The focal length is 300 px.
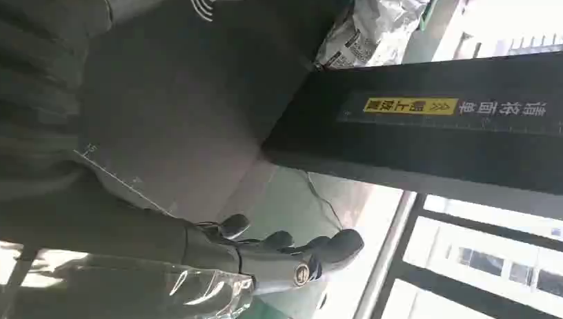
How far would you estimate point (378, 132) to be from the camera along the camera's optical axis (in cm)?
29.0

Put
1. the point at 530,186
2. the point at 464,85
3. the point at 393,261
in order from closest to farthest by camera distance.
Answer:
the point at 530,186, the point at 464,85, the point at 393,261

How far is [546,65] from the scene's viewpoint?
0.242 meters

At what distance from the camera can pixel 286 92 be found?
38.9cm

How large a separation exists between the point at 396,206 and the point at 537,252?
0.995m

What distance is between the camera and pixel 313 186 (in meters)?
0.504

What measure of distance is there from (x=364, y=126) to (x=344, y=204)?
12.89 inches

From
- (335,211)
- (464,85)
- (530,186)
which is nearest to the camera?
(530,186)

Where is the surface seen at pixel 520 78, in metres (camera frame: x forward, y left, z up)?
(0.247, -0.200, 0.068)

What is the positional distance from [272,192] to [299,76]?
6.46 inches

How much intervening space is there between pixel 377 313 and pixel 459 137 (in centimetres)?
224.5

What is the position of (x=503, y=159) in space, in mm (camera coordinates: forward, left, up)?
(217, -163, 0)

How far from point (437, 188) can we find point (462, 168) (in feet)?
0.087

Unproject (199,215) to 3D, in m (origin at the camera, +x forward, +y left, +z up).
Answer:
(0.325, 0.089, -0.061)

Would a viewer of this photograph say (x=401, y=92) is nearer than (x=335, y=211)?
Yes

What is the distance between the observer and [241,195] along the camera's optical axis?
1.195ft

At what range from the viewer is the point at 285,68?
0.381m

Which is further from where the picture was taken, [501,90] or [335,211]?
[335,211]

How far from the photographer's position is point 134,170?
10.40 inches

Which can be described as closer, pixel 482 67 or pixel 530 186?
pixel 530 186

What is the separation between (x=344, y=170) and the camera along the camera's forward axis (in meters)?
0.303

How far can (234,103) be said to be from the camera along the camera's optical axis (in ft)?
1.090

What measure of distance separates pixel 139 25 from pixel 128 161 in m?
0.113
